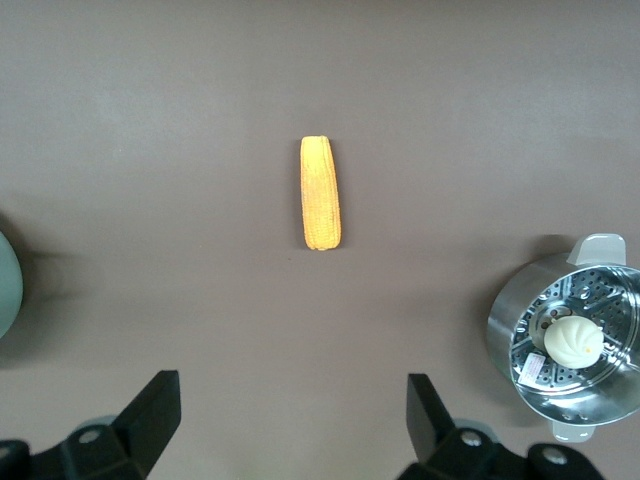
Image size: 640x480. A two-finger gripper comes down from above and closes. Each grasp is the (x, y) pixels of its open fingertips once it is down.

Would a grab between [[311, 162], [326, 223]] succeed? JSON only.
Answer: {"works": false, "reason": "too_narrow"}

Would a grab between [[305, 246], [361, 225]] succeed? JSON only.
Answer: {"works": false, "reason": "off_balance"}

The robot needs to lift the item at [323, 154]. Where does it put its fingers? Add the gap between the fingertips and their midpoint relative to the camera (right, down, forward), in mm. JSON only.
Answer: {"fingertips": [[295, 194], [344, 191]], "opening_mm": 69, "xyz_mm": [-4, -68, 543]}

